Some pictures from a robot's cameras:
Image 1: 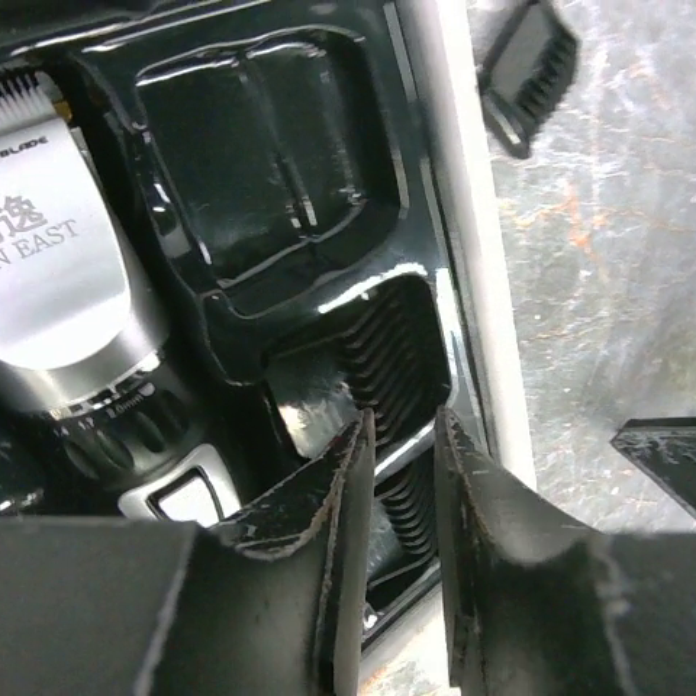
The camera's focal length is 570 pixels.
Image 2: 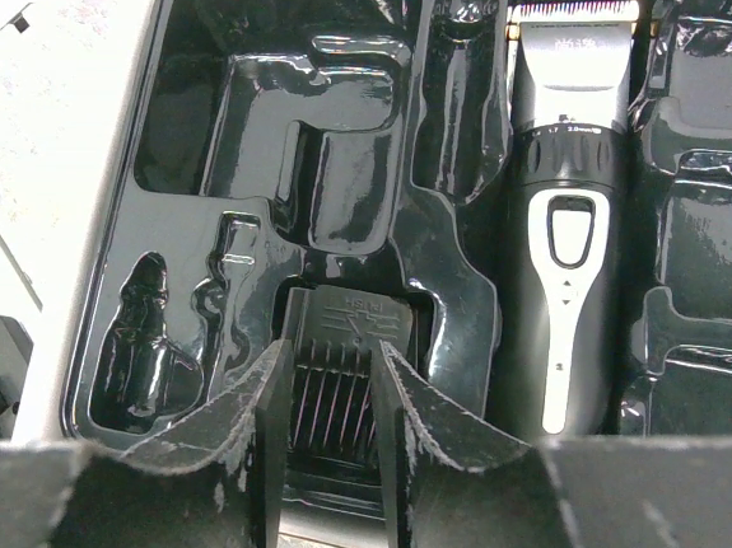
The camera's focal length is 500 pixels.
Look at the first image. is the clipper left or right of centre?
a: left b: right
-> a
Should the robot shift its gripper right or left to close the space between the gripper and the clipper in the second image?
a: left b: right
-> b
